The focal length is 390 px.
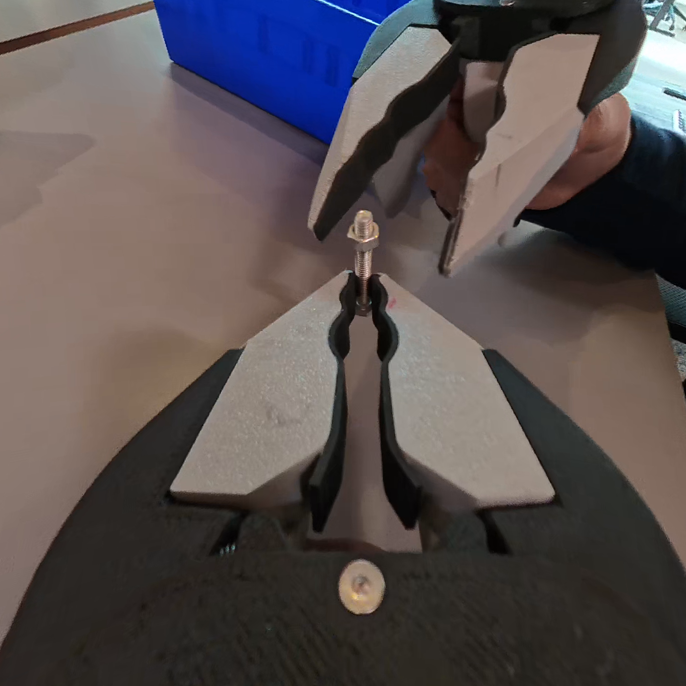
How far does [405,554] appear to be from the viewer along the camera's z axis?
55 mm

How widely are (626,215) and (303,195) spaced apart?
0.233 metres

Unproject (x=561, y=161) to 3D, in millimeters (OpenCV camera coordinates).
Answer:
(69, -58, 116)

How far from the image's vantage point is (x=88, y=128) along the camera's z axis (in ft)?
0.980

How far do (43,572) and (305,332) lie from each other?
63 millimetres

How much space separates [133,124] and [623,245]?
0.394 meters

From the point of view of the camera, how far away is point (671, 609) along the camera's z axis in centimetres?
5.2

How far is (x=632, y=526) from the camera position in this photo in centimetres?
6.0

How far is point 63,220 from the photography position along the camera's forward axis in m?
0.242

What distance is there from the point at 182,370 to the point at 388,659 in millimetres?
172

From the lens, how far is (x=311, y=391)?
8.5cm

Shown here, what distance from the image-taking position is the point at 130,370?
7.61 inches

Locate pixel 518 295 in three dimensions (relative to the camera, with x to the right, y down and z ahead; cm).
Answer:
(12.0, -3.4, 25.8)

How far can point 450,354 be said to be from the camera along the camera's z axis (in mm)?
93

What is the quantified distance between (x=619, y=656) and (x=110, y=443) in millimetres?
181

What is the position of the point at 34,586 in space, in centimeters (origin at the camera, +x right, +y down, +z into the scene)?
(-4.2, 3.3, 5.9)

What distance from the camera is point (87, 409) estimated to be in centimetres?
18.1

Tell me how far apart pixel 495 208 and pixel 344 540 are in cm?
13.6
